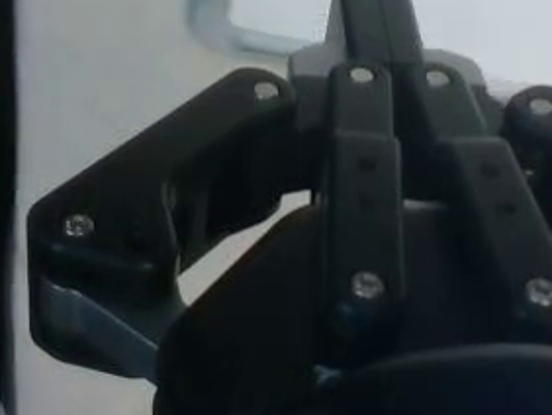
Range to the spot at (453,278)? 14.7 cm
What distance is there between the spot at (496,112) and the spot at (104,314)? 7.6 cm
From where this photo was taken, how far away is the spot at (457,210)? 15.6 cm
